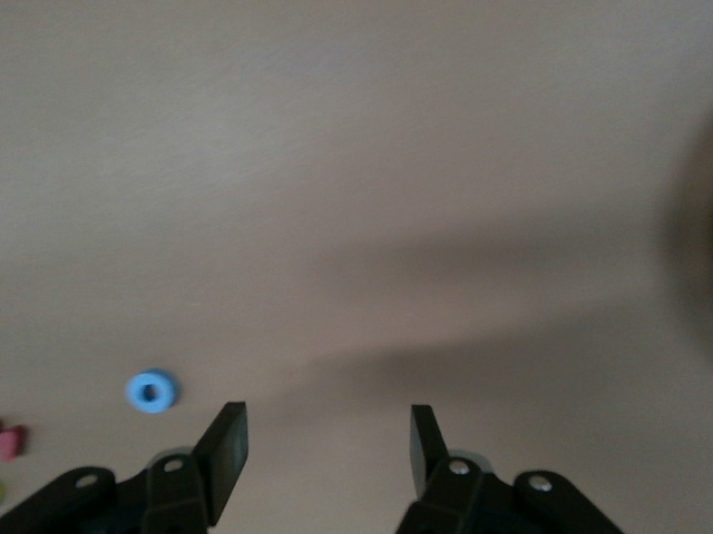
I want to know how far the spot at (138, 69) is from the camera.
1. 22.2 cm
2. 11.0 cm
1. 22.2 cm
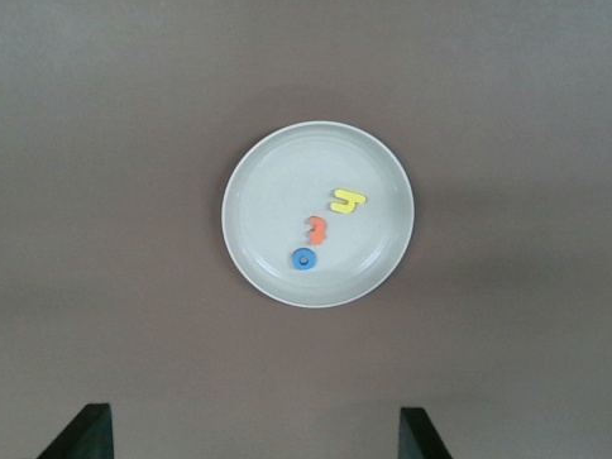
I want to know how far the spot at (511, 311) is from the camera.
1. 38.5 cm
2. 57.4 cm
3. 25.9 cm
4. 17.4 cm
2. 57.4 cm
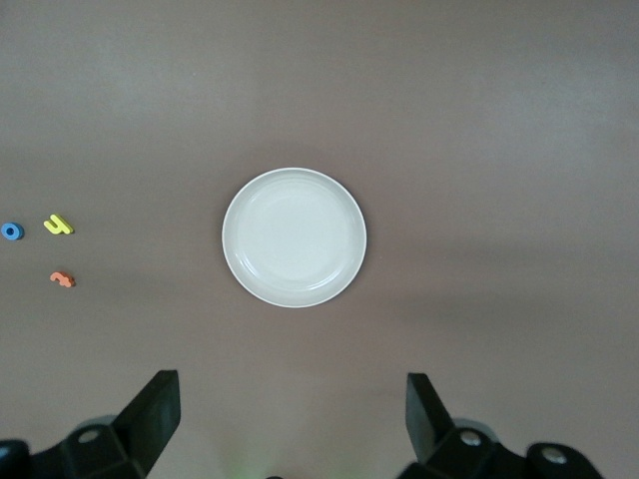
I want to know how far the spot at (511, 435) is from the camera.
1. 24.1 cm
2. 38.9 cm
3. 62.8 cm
3. 62.8 cm
